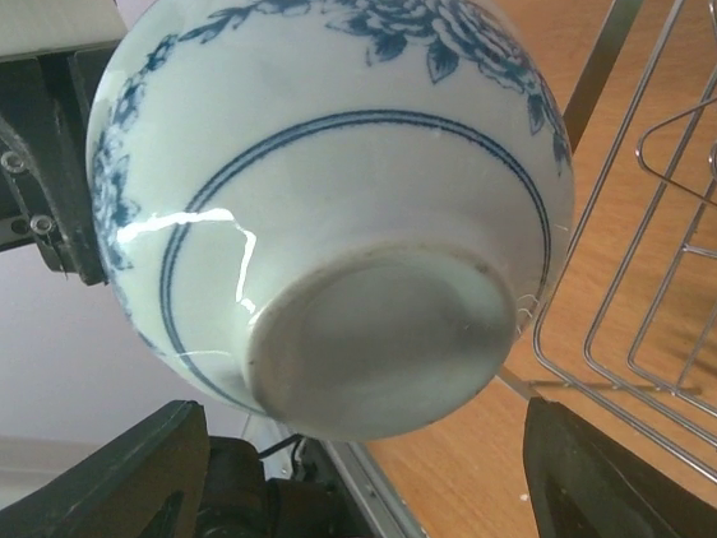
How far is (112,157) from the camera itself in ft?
0.288

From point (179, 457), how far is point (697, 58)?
1.119ft

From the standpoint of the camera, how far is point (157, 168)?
8.2 centimetres

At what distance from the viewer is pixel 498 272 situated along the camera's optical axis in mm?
84

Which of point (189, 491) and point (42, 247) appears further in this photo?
point (42, 247)

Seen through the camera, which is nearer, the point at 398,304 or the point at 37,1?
the point at 398,304

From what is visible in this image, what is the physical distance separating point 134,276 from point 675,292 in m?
0.265

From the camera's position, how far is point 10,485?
35.2 cm

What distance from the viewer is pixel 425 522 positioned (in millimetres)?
371

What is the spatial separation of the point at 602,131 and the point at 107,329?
1.957 feet

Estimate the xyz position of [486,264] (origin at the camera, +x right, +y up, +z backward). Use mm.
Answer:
(21, 1, -82)

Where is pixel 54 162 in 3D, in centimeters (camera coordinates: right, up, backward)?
(-7.2, 2.5, -11.8)

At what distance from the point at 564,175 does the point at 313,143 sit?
5.1 centimetres

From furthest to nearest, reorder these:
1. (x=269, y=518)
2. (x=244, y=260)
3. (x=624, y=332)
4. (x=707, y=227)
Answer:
(x=269, y=518) → (x=624, y=332) → (x=707, y=227) → (x=244, y=260)

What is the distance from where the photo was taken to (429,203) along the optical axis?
80 mm

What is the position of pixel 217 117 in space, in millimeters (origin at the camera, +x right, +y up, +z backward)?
(-22, 24, -79)

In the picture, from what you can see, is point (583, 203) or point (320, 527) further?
point (320, 527)

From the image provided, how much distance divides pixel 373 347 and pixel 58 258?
11.6cm

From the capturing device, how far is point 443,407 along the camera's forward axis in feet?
0.338

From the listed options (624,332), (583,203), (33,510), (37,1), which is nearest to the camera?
(33,510)

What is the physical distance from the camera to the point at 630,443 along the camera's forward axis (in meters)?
0.256

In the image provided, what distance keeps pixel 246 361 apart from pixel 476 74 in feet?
0.204

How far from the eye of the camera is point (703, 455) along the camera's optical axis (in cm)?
22.5
